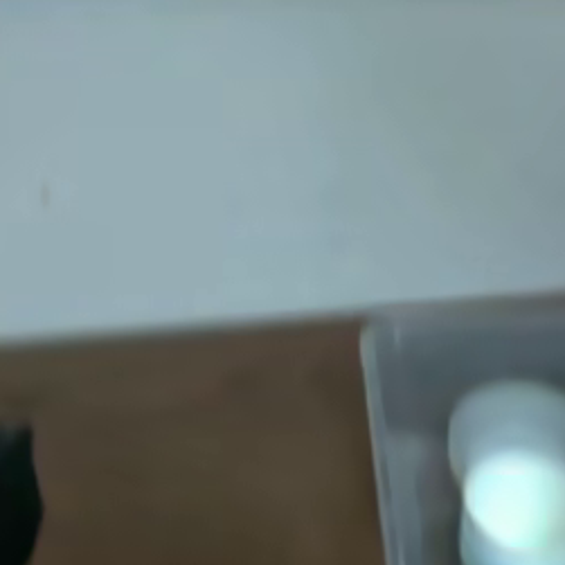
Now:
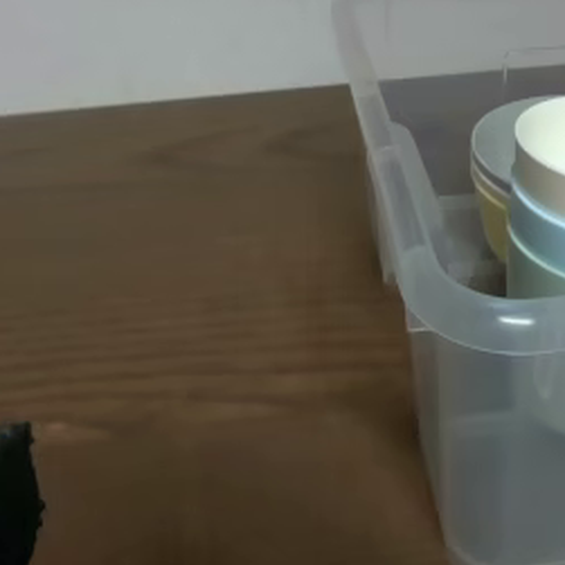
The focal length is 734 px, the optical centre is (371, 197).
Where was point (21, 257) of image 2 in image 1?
[141, 466]
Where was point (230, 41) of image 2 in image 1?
[283, 277]
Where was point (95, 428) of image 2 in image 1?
out of view
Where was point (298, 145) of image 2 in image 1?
[329, 368]
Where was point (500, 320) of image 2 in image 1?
out of view
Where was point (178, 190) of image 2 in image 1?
[245, 408]
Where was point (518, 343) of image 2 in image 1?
out of view
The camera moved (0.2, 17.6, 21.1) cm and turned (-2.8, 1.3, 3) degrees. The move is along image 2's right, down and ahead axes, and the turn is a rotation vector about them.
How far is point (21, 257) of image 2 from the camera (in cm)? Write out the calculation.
In image 1: (141, 466)
Lens distortion: small
With the camera's turn undone = (141, 466) rotated by (2.8, -1.3, -3) degrees = (140, 440)
Parallax in y = 440 - 257 = 183 px
Pixels from centre = 440 - 197 = 243 px
Depth = (focal length * move down - pixels from centre * move ahead) / parallax = (734 * 17.6 - 243 * 21.1) / 183 = (12918.4 - 5127.3) / 183 = 7791.1 / 183 = 42.6 cm
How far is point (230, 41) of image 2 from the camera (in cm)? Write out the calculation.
In image 1: (283, 277)
Lens distortion: small
With the camera's turn undone = (283, 277) rotated by (2.8, -1.3, -3) degrees = (270, 246)
Parallax in y = 246 - 41 = 205 px
Pixels from centre = 246 - 197 = 49 px
Depth = (focal length * move down - pixels from centre * move ahead) / parallax = (734 * 17.6 - 49 * 21.1) / 205 = (12918.4 - 1033.9) / 205 = 11884.5 / 205 = 58.0 cm
